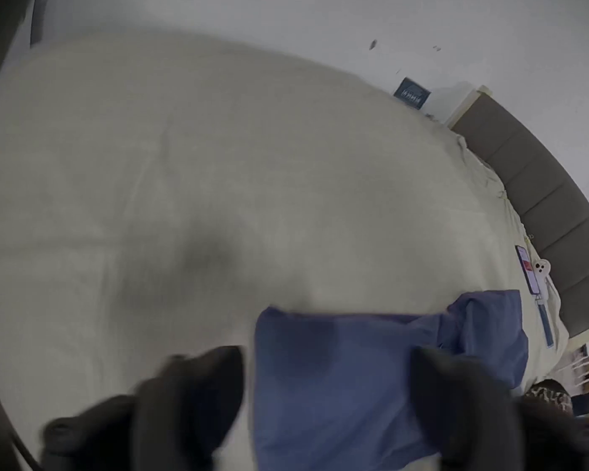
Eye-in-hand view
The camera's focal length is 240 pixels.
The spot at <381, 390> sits 18.2 cm from the camera.
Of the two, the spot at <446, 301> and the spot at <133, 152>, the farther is the spot at <446, 301>.
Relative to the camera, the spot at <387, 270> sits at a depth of 28.1 cm.
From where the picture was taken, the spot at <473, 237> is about 42.3 cm away.
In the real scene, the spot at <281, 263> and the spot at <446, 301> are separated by 24.9 cm, point to point.
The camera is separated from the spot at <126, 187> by 21.5 cm.
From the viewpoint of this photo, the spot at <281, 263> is 23.5 cm away.
